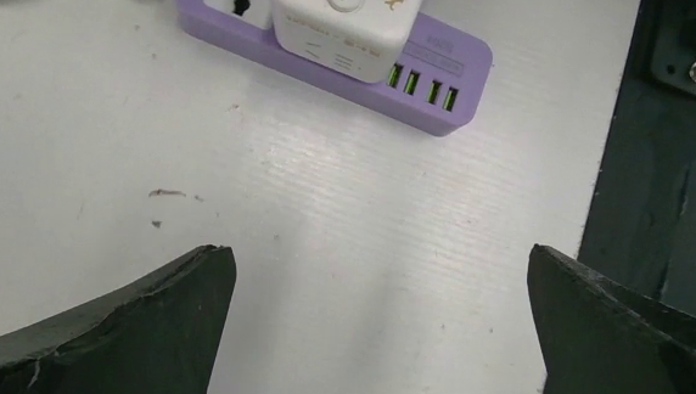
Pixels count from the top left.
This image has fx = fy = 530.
sensor-to-strip located at (454, 63) distance:
280 millimeters.
sensor-to-point (629, 7) distance:
346 millimeters.
point (409, 254) depth estimate:
308 millimeters.
sensor-to-point (634, 112) distance:
336 millimeters.
point (26, 336) or point (11, 202) in front:
Point (26, 336).
point (235, 226) camera range:
301 millimeters.
line length the strip located at (454, 63) to point (634, 112):
146 millimeters.
